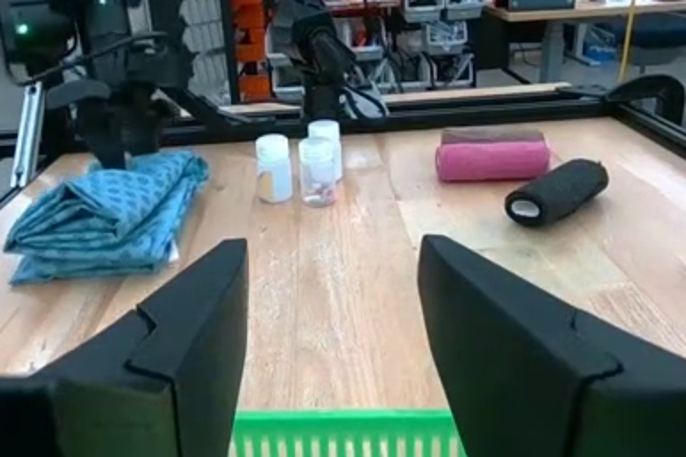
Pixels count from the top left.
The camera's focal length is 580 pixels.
Suppose someone nudged the black roll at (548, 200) closer to the gripper. In the camera's view, would it shift right or left?
left
Were the black roll exchanged with an item placed at the very middle of the picture, in which direction, right or left, would the item be carried?
right
Would the horizontal pixel coordinate of the centre be larger than that of the cloth at (98, 228)?
yes
